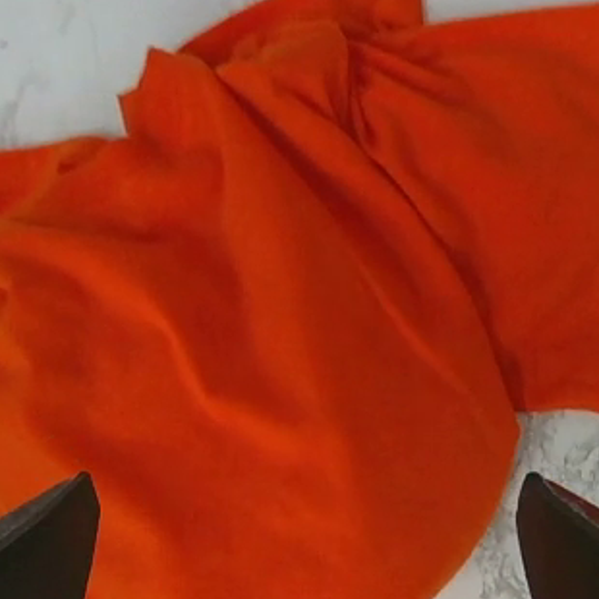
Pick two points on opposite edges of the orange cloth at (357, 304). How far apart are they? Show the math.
Actual span ≈ 24.0 cm
Opposite edges: (197, 36), (487, 520)
Span in pixels = √((487 - 197)² + (520 - 36)²) = 564 px
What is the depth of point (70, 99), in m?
0.364
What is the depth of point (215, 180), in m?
0.302
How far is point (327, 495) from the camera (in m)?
0.286
